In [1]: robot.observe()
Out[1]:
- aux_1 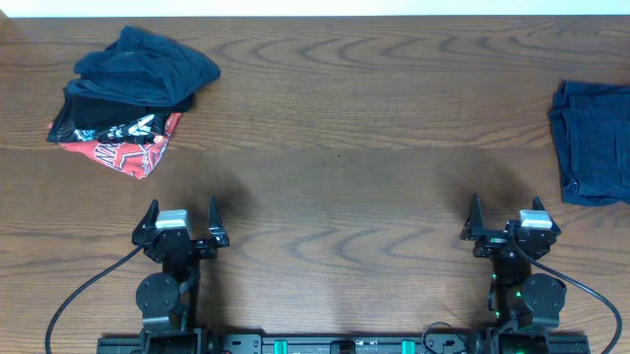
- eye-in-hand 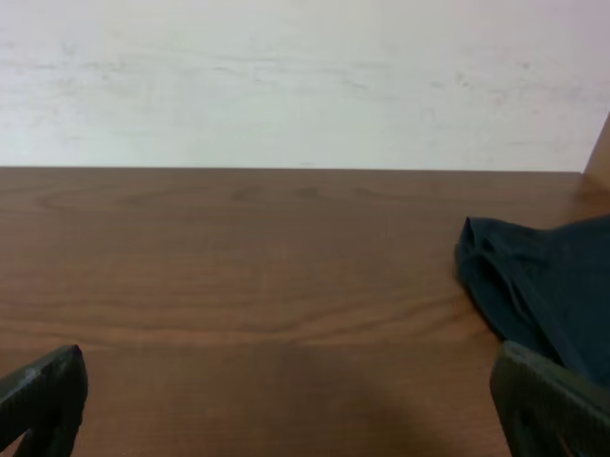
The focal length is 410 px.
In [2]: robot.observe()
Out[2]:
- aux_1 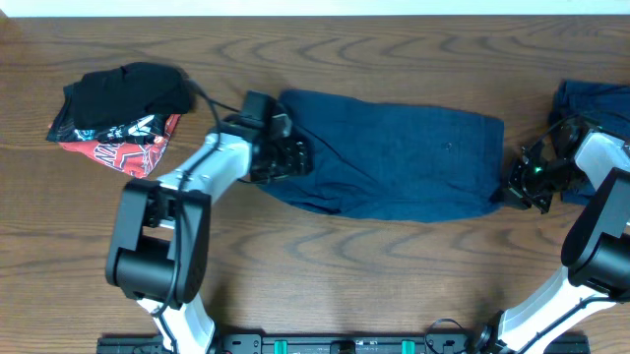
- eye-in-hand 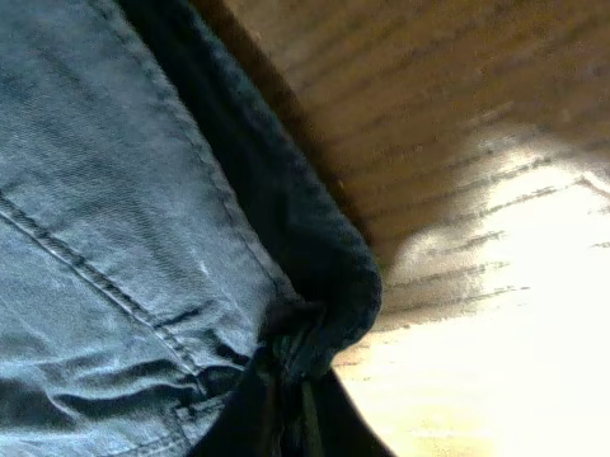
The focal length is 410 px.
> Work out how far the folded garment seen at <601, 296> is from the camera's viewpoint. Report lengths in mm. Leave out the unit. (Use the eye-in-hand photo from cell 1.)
367
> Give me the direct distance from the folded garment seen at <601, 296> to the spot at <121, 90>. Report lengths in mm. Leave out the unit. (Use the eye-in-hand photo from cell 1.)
583
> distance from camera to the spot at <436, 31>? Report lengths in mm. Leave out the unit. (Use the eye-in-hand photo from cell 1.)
553
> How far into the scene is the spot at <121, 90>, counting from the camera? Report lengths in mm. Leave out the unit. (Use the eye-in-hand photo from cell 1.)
536
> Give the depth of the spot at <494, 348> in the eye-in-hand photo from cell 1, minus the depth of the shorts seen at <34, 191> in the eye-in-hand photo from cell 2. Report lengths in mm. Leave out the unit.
242
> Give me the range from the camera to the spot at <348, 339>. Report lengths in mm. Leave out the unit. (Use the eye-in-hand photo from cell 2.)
88
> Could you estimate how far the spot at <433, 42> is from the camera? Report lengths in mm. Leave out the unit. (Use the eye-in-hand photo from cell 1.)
560
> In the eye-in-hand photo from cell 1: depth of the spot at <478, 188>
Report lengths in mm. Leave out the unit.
609
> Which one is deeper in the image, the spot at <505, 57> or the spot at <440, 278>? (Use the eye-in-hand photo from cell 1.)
spot at <505, 57>
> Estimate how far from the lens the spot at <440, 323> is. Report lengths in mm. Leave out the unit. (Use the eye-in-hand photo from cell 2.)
84
